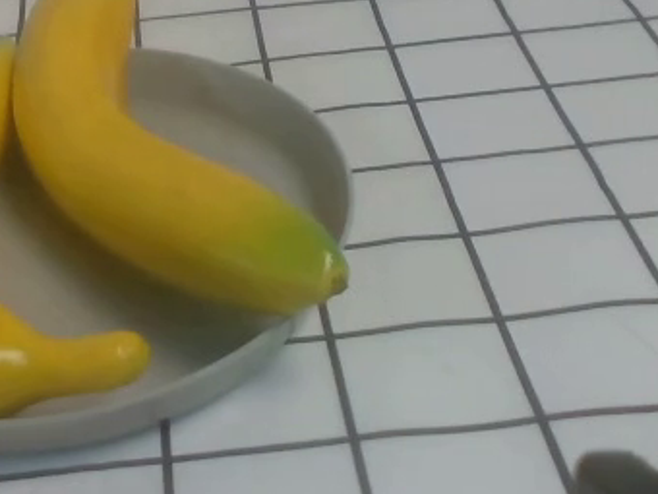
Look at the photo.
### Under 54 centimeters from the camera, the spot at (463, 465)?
Yes

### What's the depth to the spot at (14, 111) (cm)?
37.7 centimeters, roughly.

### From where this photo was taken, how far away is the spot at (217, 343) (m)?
About 0.336 meters.

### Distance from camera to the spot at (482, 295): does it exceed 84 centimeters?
No

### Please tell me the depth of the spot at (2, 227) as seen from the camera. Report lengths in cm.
38.2 centimeters from the camera.

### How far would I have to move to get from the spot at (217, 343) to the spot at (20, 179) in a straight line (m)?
Somewhere around 0.111 meters.

